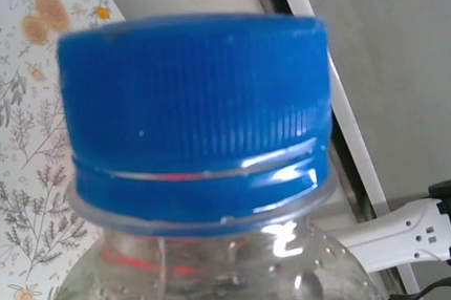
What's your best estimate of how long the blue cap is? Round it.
It's about 4 centimeters long.
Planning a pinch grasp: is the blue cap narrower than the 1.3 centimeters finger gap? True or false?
False
